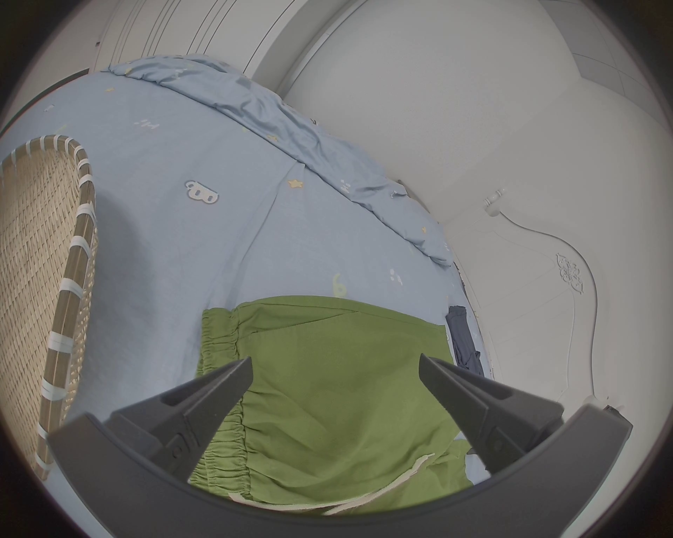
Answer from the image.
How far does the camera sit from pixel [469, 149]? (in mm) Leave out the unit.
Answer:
1161
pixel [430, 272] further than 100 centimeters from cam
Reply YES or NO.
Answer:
NO.
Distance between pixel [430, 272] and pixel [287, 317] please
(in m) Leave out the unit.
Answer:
0.602
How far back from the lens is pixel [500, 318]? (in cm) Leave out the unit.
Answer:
70.1
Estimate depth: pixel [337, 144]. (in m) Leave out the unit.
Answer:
0.530
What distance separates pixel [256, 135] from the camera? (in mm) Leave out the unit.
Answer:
362
